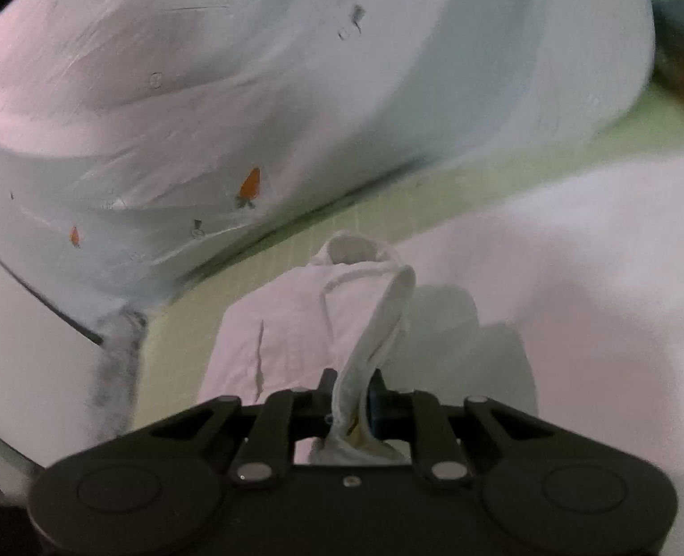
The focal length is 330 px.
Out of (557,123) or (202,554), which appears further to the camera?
(557,123)

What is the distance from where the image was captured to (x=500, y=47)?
0.302m

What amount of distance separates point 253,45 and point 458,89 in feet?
0.929

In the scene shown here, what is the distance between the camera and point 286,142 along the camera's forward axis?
47.5 cm

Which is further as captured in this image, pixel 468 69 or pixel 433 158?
pixel 433 158

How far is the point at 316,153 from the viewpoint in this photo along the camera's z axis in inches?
18.90

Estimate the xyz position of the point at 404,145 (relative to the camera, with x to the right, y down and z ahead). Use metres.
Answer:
(0.087, -0.188, 0.441)

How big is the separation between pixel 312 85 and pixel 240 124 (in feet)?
0.448

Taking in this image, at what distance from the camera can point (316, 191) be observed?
53.2 cm

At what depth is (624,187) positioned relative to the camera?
8.41 inches

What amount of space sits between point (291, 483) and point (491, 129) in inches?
18.29

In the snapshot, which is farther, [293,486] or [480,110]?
[480,110]

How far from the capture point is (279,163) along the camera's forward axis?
0.505m

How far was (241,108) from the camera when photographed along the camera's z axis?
0.444 meters

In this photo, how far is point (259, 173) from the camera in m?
0.526

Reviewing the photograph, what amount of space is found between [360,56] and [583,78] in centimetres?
29.8

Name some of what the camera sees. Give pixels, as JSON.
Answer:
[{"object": "white garment", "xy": [375, 328]}]

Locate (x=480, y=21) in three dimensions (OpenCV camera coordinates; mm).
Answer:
(161, -313, 285)
